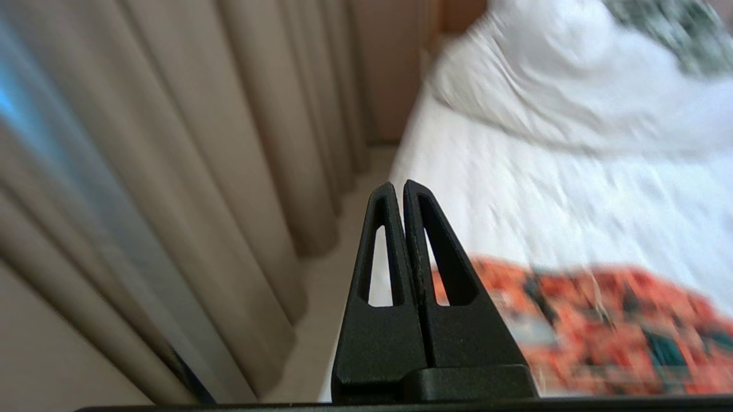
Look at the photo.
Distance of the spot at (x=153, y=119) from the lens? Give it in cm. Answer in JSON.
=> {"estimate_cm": 59.8}
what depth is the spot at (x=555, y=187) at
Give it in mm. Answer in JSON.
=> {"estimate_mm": 1000}
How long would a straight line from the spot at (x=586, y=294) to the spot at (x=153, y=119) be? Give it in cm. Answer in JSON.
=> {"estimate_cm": 82.3}
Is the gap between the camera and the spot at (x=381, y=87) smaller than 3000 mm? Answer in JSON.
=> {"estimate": true}
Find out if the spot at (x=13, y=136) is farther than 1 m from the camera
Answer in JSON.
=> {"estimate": false}
